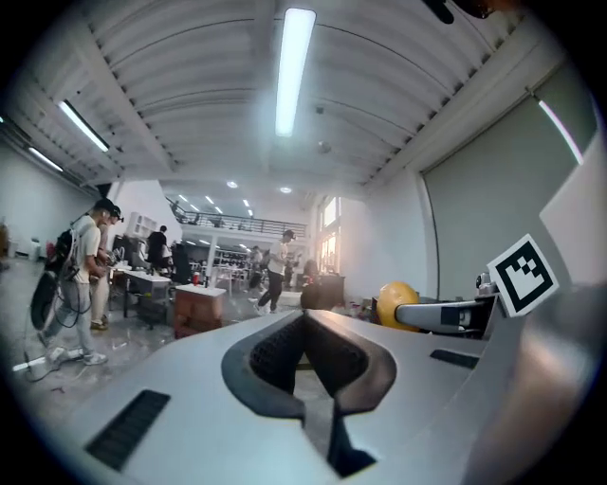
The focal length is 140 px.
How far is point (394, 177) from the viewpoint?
2179 mm

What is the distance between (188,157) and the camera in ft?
6.55

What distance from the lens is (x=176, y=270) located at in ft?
7.22

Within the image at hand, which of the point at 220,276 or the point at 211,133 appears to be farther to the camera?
the point at 220,276

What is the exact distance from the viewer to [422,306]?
0.420 ft

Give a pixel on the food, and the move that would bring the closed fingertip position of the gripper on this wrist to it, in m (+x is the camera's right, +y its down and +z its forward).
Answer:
(398,301), offset (0.121, 0.029, 0.057)

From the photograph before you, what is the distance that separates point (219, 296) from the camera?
76.45 inches

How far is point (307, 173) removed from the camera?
8.863 ft

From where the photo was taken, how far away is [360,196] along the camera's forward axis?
2964mm

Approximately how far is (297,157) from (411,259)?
2391 millimetres

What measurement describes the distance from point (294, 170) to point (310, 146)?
684mm

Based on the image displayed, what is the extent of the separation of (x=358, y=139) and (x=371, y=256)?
202.9 centimetres

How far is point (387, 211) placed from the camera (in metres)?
2.30

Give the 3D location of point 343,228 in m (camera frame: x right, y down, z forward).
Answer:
(1.133, -0.370, 4.003)

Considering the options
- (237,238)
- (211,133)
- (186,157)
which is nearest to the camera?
(211,133)

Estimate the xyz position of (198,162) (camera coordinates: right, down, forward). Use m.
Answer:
(-2.007, -1.516, 2.176)

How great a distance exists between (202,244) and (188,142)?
395.4 cm

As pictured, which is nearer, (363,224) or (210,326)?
(210,326)
